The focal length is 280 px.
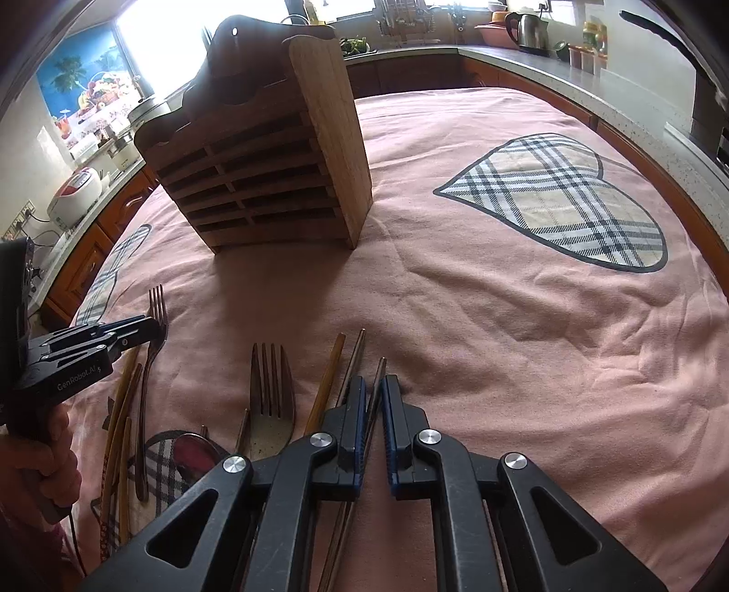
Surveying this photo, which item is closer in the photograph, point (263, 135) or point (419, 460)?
point (419, 460)

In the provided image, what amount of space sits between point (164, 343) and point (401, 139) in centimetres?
30.5

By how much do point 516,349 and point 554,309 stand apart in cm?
3.3

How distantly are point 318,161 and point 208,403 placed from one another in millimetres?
149

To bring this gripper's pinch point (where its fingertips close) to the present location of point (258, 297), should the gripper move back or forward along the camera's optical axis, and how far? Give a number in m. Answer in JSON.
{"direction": "forward", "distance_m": 0.046}

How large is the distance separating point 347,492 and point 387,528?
5.1 cm

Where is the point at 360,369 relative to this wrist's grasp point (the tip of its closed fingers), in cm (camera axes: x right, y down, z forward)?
(-0.6, -0.9, 0.4)

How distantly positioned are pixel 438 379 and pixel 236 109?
0.557 ft

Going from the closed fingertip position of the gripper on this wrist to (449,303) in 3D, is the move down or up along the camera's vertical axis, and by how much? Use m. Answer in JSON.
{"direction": "up", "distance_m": 0.041}

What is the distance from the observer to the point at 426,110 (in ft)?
1.051

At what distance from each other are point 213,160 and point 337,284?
0.116m

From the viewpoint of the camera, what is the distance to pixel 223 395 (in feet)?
0.454

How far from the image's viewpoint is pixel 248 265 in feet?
0.643

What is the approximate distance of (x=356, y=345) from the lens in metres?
0.139

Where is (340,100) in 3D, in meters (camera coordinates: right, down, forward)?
(-0.018, -0.123, 0.129)

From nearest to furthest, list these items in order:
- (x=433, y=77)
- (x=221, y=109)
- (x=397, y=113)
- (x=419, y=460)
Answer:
(x=419, y=460)
(x=221, y=109)
(x=397, y=113)
(x=433, y=77)

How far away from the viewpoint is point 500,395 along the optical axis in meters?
0.108

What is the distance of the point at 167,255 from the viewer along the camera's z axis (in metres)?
0.248

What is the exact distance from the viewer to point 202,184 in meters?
0.156

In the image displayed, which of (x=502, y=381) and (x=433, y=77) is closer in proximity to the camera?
(x=502, y=381)

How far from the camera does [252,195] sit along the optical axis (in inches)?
6.29

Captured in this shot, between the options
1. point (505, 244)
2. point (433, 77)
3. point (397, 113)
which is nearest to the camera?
point (505, 244)

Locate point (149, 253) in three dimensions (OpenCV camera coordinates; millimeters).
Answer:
(-277, -74, 266)

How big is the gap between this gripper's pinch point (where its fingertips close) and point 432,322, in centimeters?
4.4

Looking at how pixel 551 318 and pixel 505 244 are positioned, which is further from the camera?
pixel 505 244

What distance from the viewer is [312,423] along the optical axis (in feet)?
0.396

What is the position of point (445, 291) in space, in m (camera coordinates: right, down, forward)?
(0.040, -0.011, 0.147)
